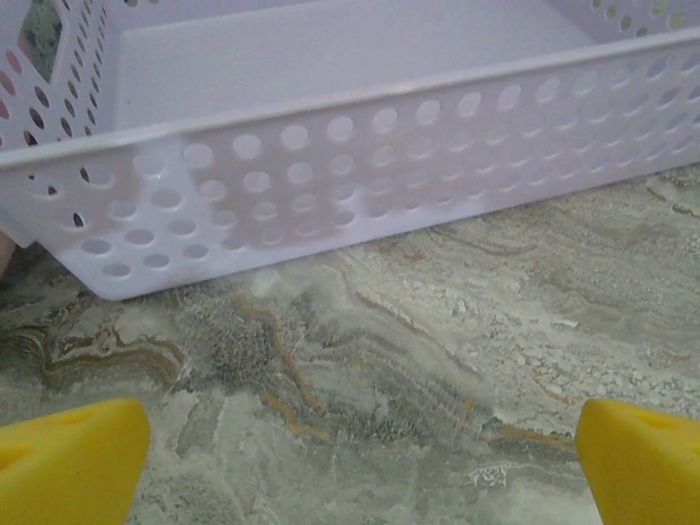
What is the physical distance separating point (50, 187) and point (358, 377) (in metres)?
0.12

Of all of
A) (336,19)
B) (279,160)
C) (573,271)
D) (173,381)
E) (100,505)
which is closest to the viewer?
(100,505)

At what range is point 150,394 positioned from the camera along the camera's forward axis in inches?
6.15

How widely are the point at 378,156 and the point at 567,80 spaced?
0.222 feet

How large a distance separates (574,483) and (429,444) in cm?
4.7

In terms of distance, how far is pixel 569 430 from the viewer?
0.14 metres

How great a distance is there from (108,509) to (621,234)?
8.35 inches

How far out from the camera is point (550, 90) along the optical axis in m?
0.14

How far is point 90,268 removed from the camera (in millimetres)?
155

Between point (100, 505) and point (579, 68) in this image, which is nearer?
point (100, 505)

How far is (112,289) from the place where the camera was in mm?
168

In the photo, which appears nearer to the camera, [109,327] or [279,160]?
[279,160]

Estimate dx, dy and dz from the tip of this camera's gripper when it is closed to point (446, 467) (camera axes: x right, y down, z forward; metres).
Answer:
(0.029, 0.032, 0.047)

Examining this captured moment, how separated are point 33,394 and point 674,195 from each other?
11.49 inches

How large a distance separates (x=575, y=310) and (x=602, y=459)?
3.87 inches

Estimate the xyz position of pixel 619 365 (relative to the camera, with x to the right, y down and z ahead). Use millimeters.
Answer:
(99, 38, 159)

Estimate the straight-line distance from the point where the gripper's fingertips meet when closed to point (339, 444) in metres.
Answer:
0.06

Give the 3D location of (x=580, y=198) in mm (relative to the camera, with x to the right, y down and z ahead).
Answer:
(109, -31, 207)

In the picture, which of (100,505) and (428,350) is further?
(428,350)

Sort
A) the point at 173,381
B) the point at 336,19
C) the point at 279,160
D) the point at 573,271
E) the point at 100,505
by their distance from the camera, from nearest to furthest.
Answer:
1. the point at 100,505
2. the point at 279,160
3. the point at 173,381
4. the point at 573,271
5. the point at 336,19

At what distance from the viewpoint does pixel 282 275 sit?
0.18 m

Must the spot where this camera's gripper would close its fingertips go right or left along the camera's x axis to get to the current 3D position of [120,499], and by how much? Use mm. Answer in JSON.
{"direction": "left", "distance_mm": 48}

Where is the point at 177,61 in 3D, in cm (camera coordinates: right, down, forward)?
(-11.5, -13.0, 27.5)

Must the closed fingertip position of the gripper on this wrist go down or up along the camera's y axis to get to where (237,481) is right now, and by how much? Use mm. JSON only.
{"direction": "down", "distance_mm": 36}

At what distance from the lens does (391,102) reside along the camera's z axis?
0.13 metres

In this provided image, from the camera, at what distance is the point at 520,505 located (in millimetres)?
133

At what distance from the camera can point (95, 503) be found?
0.08 metres
